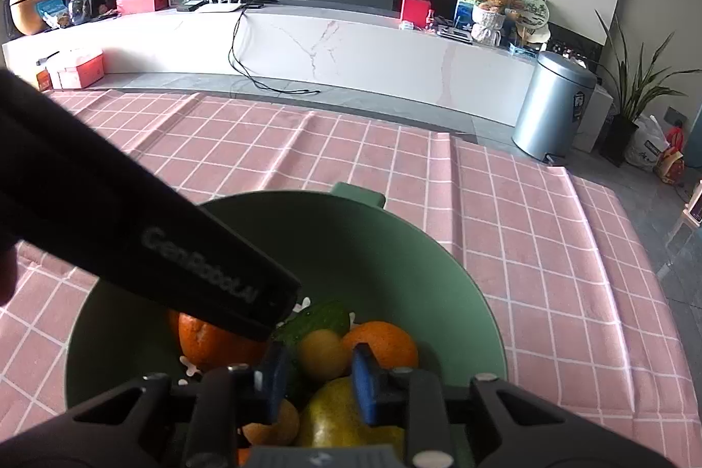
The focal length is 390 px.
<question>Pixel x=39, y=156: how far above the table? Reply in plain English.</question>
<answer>It's 18.9 cm up.</answer>
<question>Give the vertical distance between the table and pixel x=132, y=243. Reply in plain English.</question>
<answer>It's 16.9 cm up.</answer>
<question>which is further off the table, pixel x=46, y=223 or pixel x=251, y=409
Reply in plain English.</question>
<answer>It's pixel x=46, y=223.</answer>
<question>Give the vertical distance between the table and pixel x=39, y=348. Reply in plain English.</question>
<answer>Its height is 0.0 cm.</answer>
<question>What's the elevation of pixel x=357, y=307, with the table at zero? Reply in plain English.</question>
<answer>It's 1.8 cm up.</answer>
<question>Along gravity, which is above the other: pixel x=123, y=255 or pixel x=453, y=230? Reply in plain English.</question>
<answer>Pixel x=123, y=255 is higher.</answer>
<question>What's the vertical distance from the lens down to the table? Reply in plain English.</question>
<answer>It's 21.3 cm up.</answer>
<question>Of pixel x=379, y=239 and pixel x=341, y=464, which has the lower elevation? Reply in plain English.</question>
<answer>It's pixel x=379, y=239.</answer>
